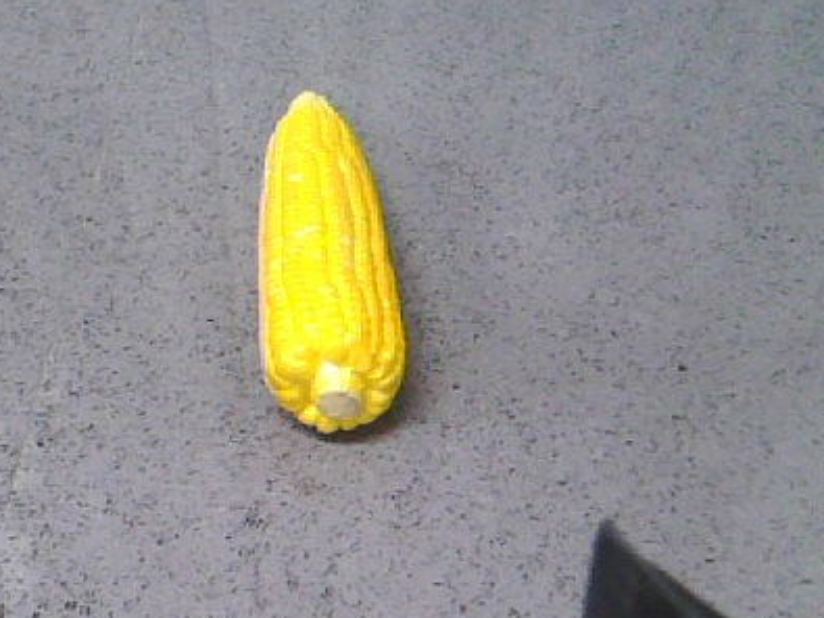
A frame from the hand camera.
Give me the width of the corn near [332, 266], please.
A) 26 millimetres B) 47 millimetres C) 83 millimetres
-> B
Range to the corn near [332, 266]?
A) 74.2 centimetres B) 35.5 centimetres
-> B
